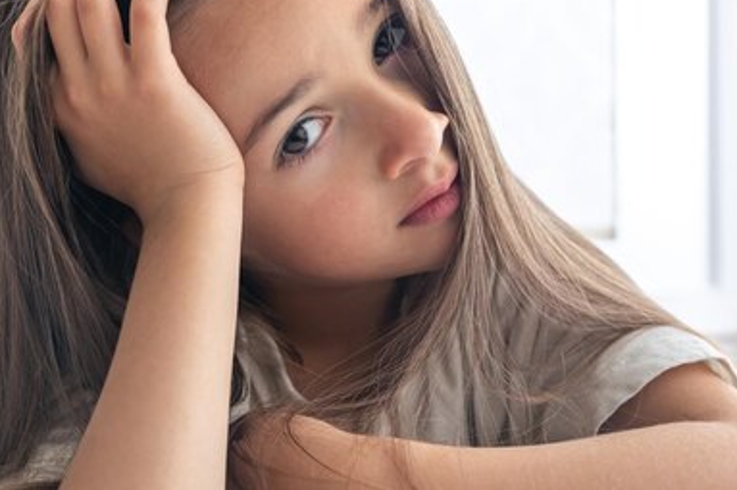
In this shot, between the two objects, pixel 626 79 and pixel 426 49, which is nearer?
pixel 426 49

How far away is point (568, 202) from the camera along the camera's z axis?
2738 millimetres

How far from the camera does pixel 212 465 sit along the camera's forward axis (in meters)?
0.79

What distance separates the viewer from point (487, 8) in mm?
2695

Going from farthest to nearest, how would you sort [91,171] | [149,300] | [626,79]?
[626,79] → [91,171] → [149,300]

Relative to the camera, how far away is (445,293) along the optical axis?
100 centimetres

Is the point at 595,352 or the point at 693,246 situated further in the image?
the point at 693,246

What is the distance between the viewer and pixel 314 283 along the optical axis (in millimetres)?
1065

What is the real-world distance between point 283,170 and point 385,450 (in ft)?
0.82

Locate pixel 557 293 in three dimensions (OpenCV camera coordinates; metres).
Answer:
(0.13, 0.03, 1.02)

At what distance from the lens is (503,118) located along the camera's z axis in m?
2.70

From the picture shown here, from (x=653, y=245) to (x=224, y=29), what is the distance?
1.83 meters

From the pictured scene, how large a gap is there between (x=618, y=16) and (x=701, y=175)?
324mm

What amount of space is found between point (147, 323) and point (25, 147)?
22 cm

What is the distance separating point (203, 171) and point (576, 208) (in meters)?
1.90

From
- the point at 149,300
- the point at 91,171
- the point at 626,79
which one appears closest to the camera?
the point at 149,300

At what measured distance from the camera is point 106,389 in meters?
0.80

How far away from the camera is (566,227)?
115 centimetres

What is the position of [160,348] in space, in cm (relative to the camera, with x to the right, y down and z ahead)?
(-11, 6, 81)

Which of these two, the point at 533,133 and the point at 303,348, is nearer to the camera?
the point at 303,348

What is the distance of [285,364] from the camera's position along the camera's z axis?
1.12 meters

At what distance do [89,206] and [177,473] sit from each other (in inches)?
14.1

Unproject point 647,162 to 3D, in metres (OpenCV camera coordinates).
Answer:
(0.50, -0.15, 2.68)
